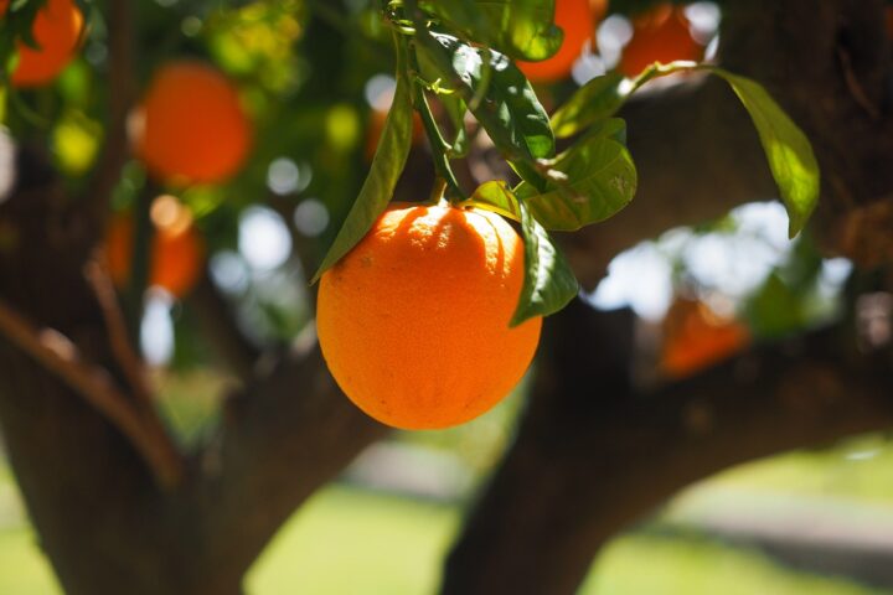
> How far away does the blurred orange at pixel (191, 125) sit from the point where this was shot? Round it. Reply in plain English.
Relative to the camera, the blurred orange at pixel (191, 125) sits at a depth of 100 cm.
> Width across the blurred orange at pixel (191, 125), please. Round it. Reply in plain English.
A gripper closing on the blurred orange at pixel (191, 125) needs an opening of about 8 cm.
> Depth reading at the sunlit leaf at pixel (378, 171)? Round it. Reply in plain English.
In this image, the depth of the sunlit leaf at pixel (378, 171) is roughly 55 cm.
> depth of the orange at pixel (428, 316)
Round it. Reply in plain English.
The orange at pixel (428, 316) lies at roughly 56 cm from the camera.
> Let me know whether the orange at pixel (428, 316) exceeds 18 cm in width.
no
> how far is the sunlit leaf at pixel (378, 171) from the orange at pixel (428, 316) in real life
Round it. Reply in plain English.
The distance from the orange at pixel (428, 316) to the sunlit leaf at pixel (378, 171) is 5 cm.
